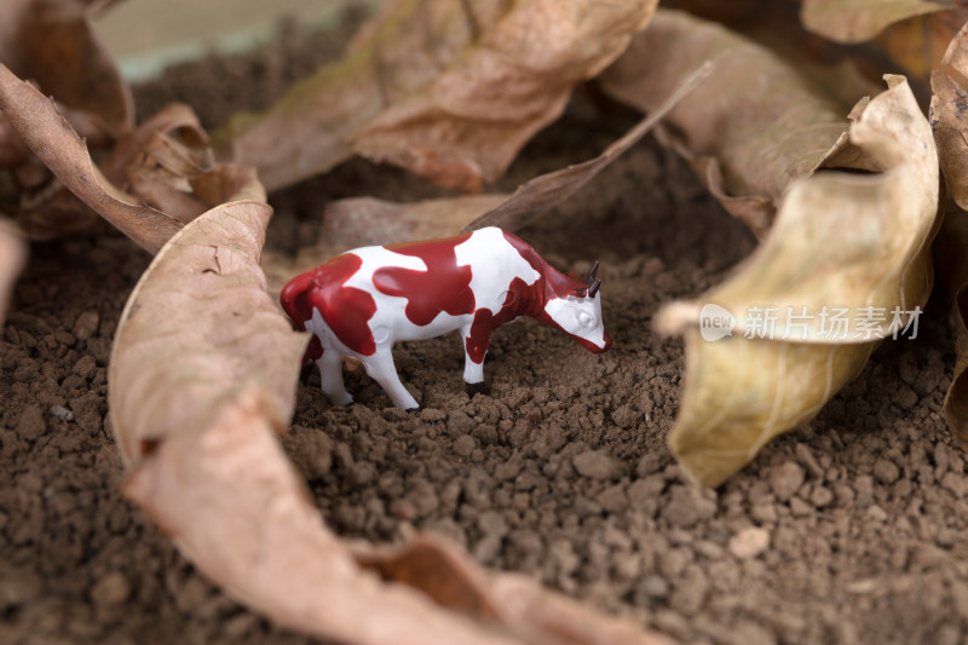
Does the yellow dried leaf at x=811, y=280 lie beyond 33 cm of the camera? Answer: No
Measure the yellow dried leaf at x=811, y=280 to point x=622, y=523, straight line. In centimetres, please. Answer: 4.8 cm
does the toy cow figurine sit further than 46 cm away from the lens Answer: No
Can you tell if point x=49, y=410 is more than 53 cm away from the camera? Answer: No
